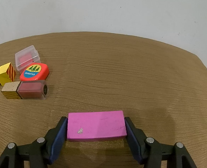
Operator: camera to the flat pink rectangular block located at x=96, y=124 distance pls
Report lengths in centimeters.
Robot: Its depth is about 9.6 centimeters.
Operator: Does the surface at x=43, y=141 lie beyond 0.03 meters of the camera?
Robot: yep
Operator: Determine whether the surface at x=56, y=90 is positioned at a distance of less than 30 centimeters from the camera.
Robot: yep
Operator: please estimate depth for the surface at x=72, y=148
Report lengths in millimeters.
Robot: I'd say 90 millimeters.
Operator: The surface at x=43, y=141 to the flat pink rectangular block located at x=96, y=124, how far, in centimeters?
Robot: Best guess: 5.1 centimeters.
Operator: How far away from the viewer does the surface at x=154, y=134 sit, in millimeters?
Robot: Roughly 106 millimeters from the viewpoint.
